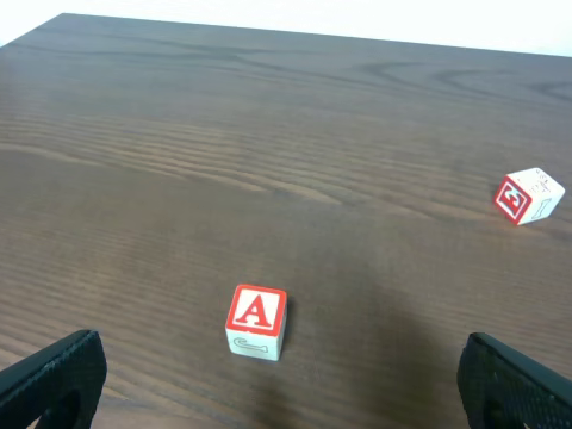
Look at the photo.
Q: Do you know how wide the block located at (255, 327) is?
A: I'd estimate 31 millimeters.
